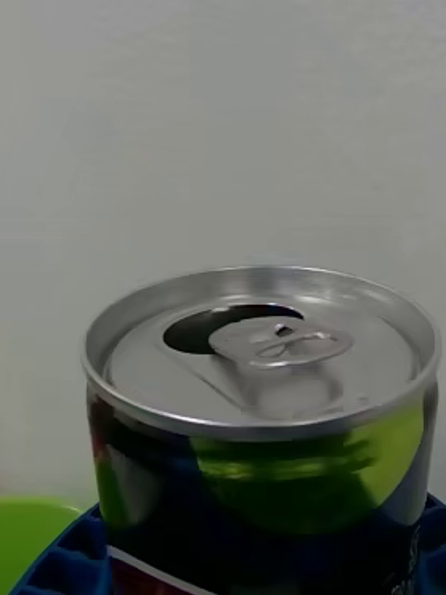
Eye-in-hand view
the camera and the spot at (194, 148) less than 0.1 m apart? No.
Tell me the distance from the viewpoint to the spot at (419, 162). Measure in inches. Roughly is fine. It's roughly 7 in from the lens.
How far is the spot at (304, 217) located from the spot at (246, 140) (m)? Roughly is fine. Straight line: 0.03 m.
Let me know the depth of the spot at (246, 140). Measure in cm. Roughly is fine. Close to 20 cm.
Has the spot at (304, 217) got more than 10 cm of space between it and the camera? Yes.
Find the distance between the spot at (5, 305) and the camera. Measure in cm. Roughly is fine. It's about 30 cm away.
